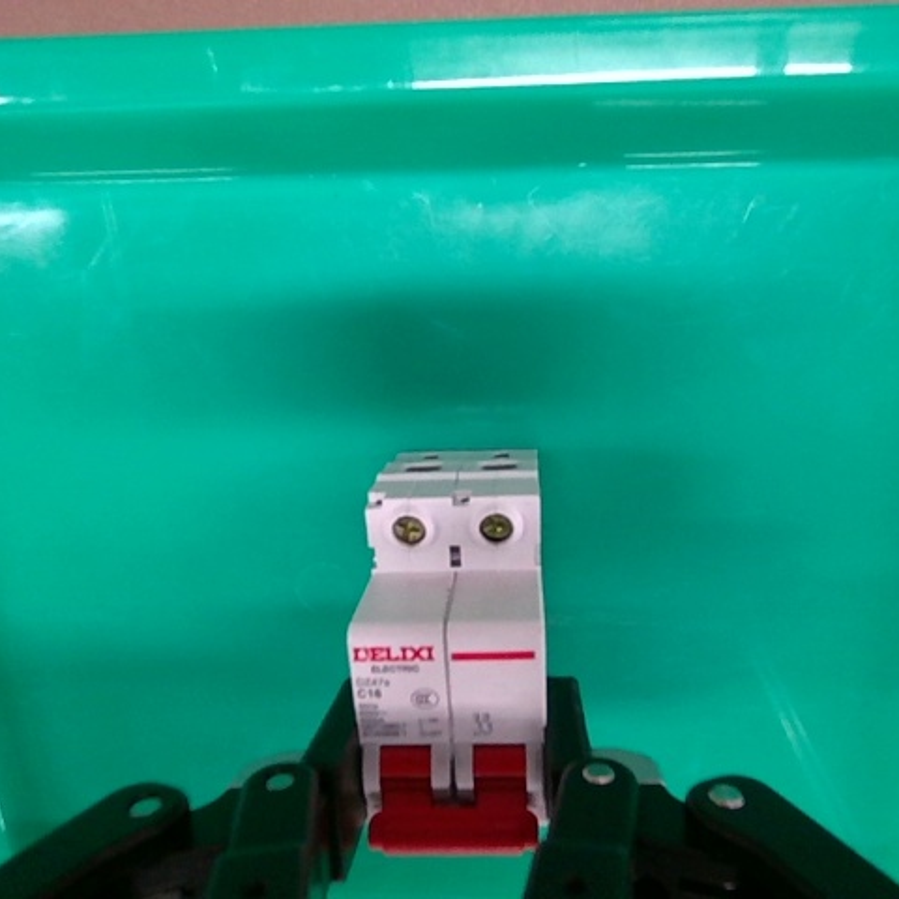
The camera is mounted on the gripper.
To reach the horizontal middle of the picture, the green tray at (x=761, y=266) must slide left.
from the camera's view, the green tray at (x=761, y=266) is, relative to the breaker at (x=446, y=632), on the right.
the on-screen vertical direction for getting the breaker at (x=446, y=632) to the green tray at (x=761, y=266) is up
